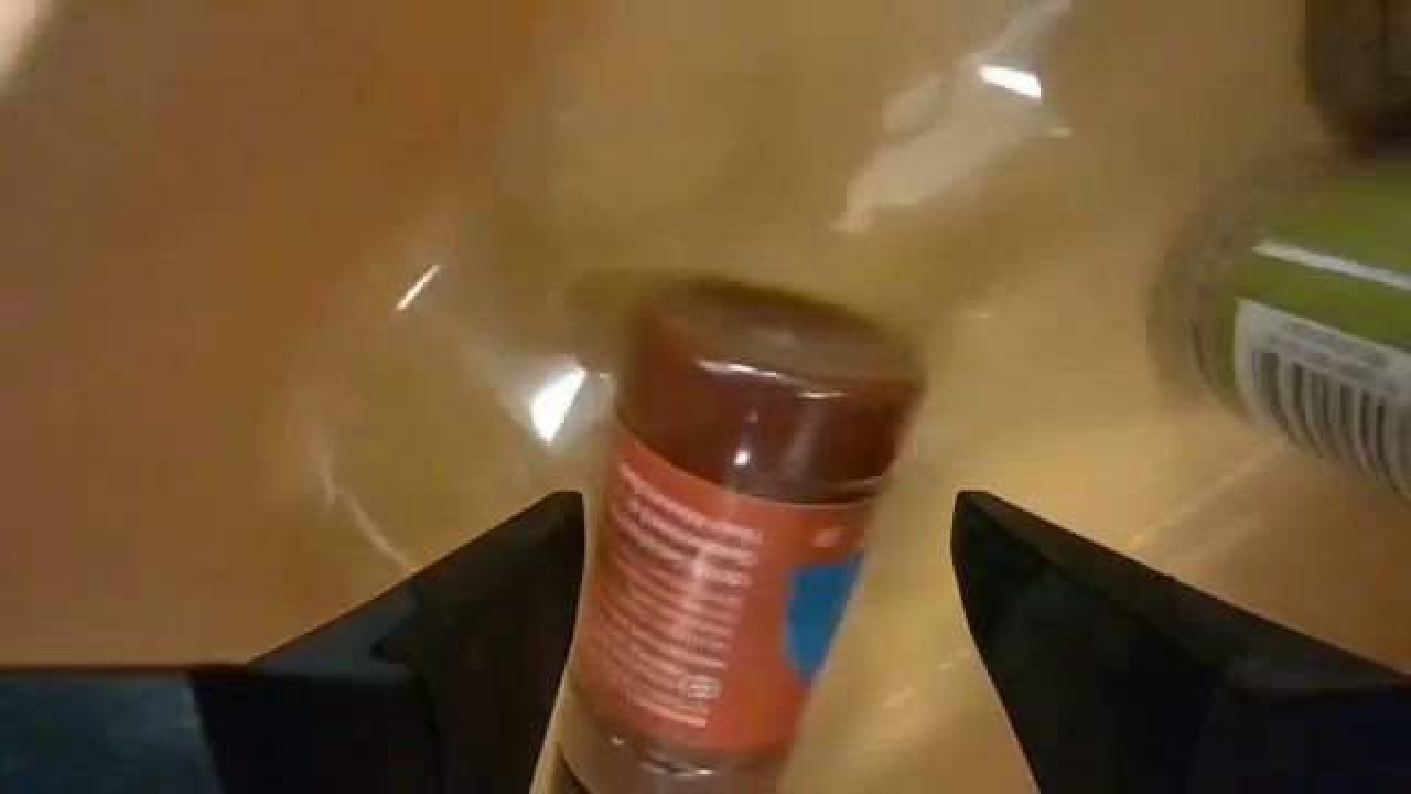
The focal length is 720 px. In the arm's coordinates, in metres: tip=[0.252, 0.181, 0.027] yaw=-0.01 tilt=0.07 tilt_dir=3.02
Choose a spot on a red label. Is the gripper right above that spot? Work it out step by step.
Red label: pixel (728, 552)
Where the gripper would land: (776, 528)
Offset right in the image ≈ -0.007 m
Offset up in the image ≈ 0.005 m (measured parallel to the ground, though from here the point appears below the landing spot)
Image right, in the arm's axes = (cos(yaw), sin(yaw)) = (cos(-0.01), sin(-0.01)) = (1.000, -0.010)
Image up, in the arm's axes = (-sin(yaw), cos(yaw)) = (0.010, 1.000)
Move = offset right × image right + offset up × image up = -0.007 × (1.000, -0.010) + 0.005 × (0.010, 1.000) = (-0.007, 0.005) m
Goal = tip + move = (0.252, 0.181) + (-0.007, 0.005) = (0.245, 0.186) m
Length of the move = √((-0.007)² + 0.005²) = 0.009 m
Lined up (within 0.02 m)? 0.009 < 0.02, so yes
